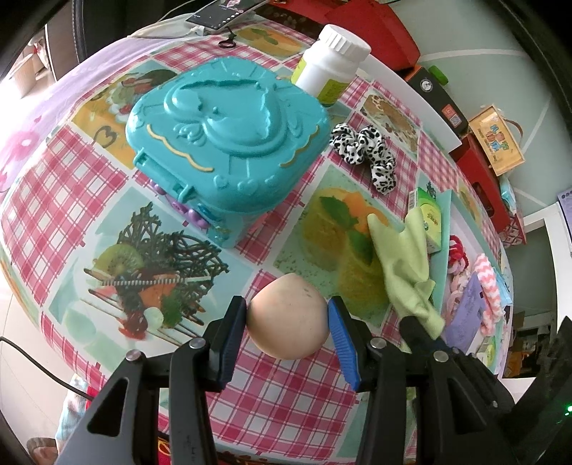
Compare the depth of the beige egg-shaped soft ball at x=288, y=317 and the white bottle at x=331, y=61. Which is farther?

The white bottle.

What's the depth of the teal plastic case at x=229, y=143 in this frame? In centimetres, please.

6.8 centimetres.

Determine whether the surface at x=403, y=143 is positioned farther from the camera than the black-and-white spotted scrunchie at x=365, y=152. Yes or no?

Yes.

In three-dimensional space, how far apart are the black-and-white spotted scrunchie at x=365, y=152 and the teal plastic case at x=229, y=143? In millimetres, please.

155 millimetres.

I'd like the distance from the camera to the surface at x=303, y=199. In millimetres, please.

178 millimetres.

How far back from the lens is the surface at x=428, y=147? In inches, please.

12.1 inches.

